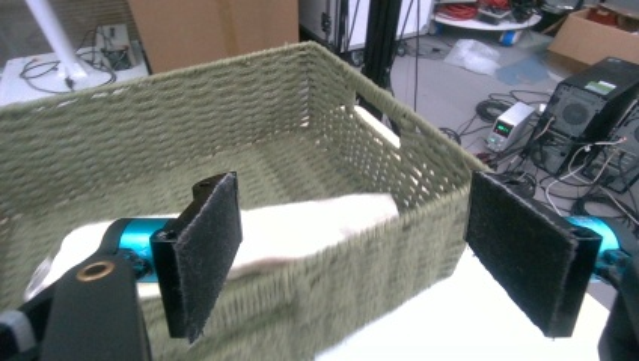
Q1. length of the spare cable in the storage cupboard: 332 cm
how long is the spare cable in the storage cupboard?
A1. 332 cm

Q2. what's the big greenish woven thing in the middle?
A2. a basket

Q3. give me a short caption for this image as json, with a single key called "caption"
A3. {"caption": "robot gripper reaching over a woven basket in a cluttered workspace"}

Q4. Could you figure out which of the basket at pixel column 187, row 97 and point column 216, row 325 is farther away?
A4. The farther one is the basket at pixel column 187, row 97.

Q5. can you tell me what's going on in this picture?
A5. a gripper with two black jaws is held over a green woven basket with something white inside, in a cluttered room with cables and electronics on the floor.

